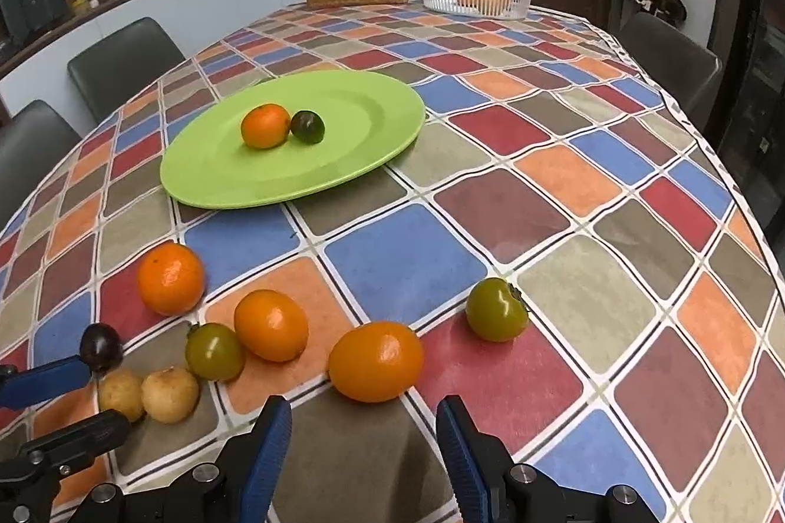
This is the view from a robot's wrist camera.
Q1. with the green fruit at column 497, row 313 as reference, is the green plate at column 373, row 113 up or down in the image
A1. up

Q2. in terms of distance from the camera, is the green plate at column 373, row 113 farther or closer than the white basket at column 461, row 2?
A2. closer

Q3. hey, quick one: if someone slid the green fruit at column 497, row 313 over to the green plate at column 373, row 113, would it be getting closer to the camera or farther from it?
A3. farther

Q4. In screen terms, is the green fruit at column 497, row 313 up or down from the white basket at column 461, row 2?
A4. down

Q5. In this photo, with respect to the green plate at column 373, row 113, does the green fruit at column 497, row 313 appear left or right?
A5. right

